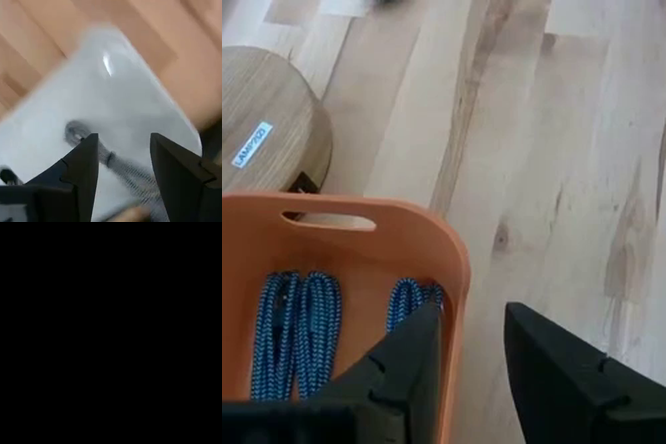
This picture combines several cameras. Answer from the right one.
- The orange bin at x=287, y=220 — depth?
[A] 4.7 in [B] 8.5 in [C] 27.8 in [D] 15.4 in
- [B]
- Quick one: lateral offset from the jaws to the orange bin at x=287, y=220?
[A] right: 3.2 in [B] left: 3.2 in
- [B]
